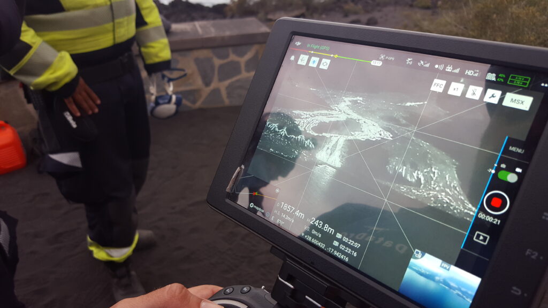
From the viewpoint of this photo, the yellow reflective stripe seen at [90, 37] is 1.74 meters away.
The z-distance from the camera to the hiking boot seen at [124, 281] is 2.17 meters.
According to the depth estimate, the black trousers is 1.87 meters from the camera.
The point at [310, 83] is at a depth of 1.00 meters.
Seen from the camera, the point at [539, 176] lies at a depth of 0.79 meters.
